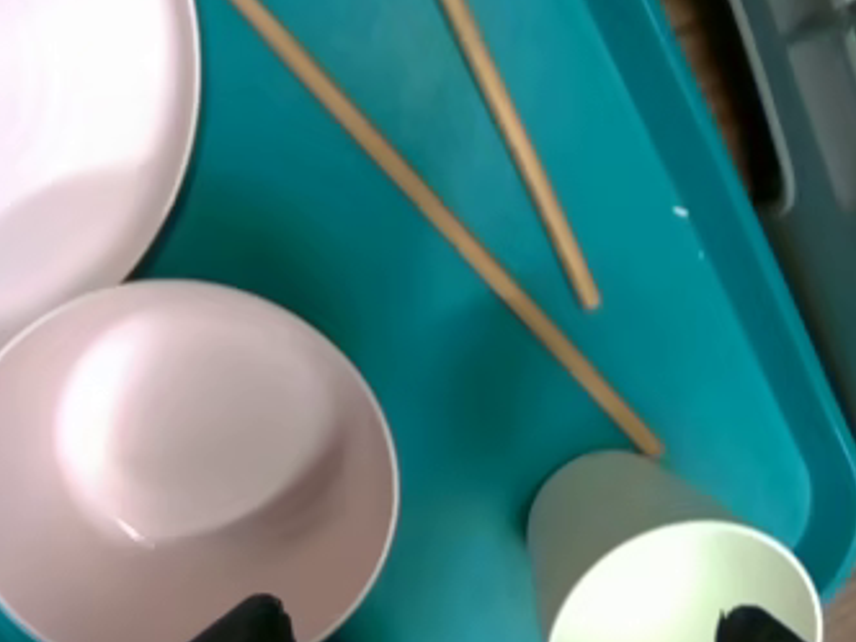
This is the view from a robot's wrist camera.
Hit the white cup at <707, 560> sideways toward the farthest side edge of the frame. Which way is that, right or left?
Left
Viewed in portrait after an anticlockwise quarter-turn, does the white cup lie toward the top or bottom?
Top
After a quarter turn to the left, which edge would the teal tray at <295, 225> be closer to, the bottom or top?
Bottom
